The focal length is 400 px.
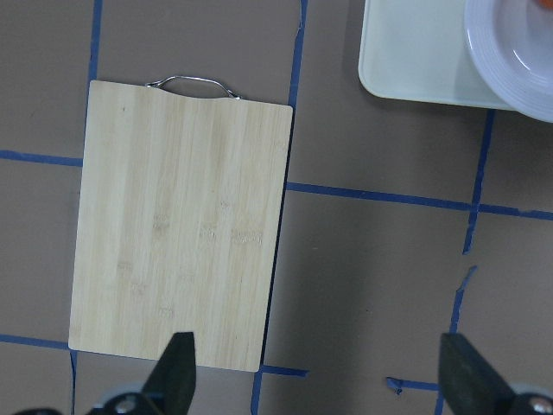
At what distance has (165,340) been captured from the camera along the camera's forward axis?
0.504 meters

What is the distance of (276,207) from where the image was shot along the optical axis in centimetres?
48.6

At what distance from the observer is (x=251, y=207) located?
48.6 cm

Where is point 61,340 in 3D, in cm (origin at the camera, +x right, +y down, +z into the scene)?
(-28.2, 17.2, 51.4)

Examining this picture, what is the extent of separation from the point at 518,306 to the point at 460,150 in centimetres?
21.2

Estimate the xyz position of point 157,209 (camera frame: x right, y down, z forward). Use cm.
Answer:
(-14.9, 0.3, 48.6)

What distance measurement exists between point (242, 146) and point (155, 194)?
0.121 m

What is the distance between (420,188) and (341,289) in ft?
0.522

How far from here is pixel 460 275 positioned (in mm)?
500

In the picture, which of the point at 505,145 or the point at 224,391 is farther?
the point at 224,391

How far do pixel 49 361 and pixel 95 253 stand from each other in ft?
0.535

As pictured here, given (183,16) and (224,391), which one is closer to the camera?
(183,16)

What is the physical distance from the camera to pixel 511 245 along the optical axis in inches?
19.51

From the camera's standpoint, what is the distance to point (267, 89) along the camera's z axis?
1.573ft

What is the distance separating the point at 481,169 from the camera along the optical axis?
0.488m

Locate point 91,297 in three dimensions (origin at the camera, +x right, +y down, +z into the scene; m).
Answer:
(-0.236, 0.114, 0.498)

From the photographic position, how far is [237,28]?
0.472 m

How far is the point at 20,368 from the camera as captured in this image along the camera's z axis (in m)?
0.519

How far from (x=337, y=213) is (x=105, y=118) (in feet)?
0.992

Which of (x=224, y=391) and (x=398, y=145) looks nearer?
(x=398, y=145)

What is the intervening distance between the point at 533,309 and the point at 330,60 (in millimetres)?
402
